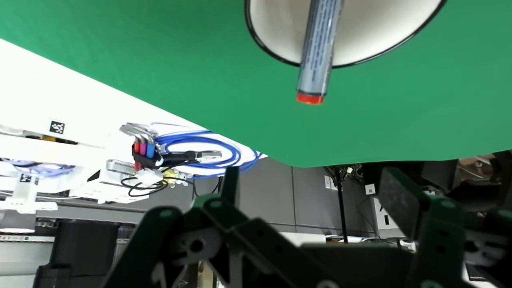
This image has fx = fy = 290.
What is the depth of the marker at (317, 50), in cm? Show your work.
Real size ≈ 1.6 cm
Edge pixels: (303, 48), (332, 53)
Apparent size = √((332 − 303)² + (53 − 48)²) = 29 px
Depth = focal length × real size / apparent size = 290 × 1.6 / 29 = 16.0 cm
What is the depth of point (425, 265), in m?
0.077
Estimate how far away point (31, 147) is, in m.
0.487
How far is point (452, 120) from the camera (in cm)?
45.5
